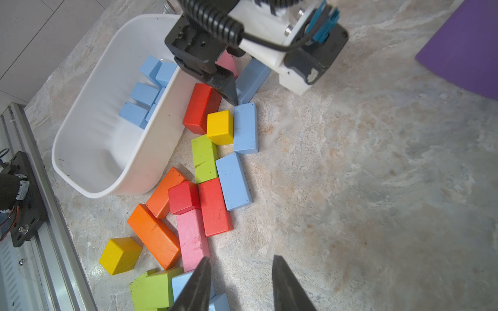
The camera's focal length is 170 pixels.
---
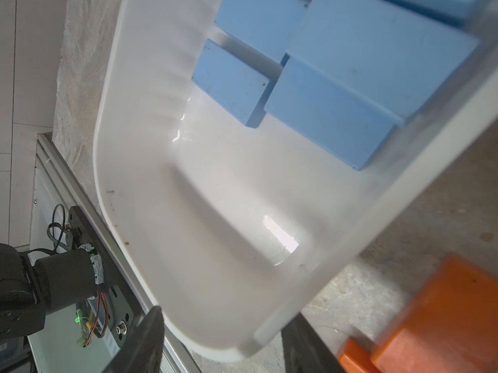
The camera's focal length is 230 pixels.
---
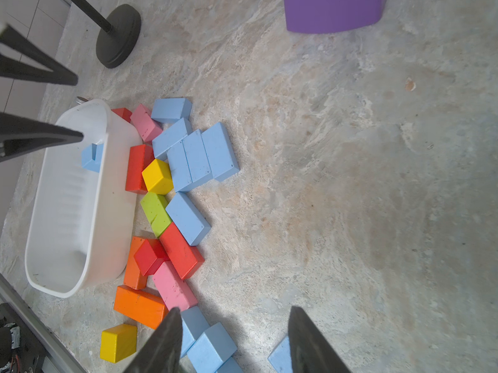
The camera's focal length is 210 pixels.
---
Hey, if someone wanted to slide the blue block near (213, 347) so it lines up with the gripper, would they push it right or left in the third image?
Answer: right
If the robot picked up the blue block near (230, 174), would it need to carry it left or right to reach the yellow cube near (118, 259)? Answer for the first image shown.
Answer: left
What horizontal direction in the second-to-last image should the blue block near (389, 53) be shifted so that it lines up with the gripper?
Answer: left
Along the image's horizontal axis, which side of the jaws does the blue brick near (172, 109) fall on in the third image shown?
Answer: left
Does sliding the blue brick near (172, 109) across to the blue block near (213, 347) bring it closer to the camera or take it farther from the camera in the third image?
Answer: closer
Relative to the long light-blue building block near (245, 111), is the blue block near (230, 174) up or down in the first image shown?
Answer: down
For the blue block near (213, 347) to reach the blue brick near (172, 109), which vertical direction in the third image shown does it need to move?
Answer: up
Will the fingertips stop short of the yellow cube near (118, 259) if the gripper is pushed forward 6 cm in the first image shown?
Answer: yep
